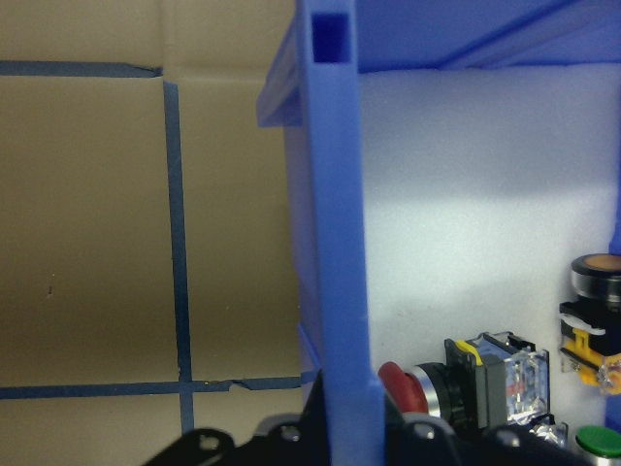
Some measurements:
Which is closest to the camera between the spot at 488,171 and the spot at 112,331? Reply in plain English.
Between the spot at 112,331 and the spot at 488,171, the nearer to the camera turns out to be the spot at 488,171.
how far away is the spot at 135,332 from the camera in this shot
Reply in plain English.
The distance between the lens and the spot at 135,332 is 34.5 centimetres.
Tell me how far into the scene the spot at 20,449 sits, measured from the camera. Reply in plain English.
The spot at 20,449 lies at roughly 35.2 centimetres from the camera.
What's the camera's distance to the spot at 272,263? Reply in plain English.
The picture puts the spot at 272,263 at a depth of 34.6 centimetres.
